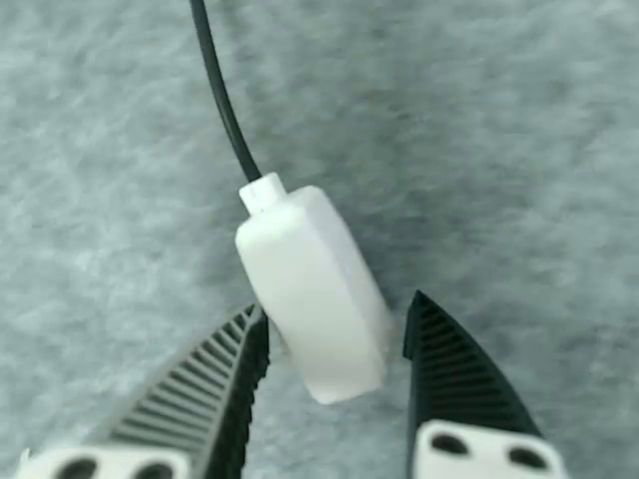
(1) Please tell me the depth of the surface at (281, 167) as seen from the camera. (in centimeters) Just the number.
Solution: 13.1
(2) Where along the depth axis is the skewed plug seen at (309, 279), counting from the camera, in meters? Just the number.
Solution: 0.109
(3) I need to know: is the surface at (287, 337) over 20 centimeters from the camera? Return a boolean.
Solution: false
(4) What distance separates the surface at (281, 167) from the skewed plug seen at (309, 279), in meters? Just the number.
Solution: 0.039
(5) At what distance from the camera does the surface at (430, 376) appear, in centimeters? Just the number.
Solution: 9.3
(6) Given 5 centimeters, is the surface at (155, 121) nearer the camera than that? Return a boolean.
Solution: false
